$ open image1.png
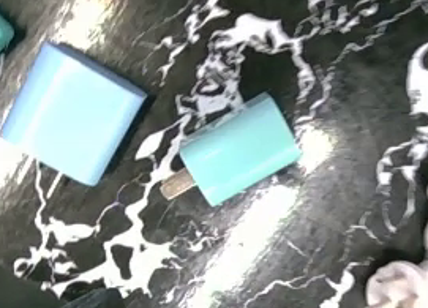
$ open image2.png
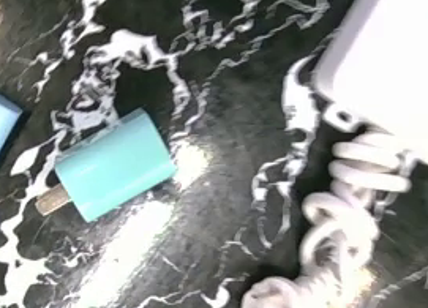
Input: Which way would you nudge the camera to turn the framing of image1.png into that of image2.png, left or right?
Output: right
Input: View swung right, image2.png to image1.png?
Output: no
